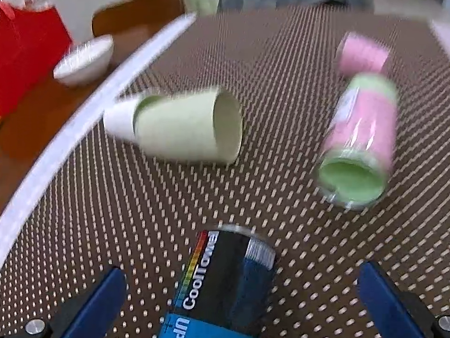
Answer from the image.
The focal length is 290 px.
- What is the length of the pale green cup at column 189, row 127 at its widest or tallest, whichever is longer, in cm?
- 12.1 cm.
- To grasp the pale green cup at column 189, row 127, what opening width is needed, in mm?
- 70 mm.
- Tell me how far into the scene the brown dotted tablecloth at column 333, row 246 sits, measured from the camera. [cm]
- 23.3 cm.
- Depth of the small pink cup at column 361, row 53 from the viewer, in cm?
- 33.0 cm.
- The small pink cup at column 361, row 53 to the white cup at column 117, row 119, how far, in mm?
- 329 mm.
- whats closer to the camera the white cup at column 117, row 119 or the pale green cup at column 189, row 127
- The pale green cup.
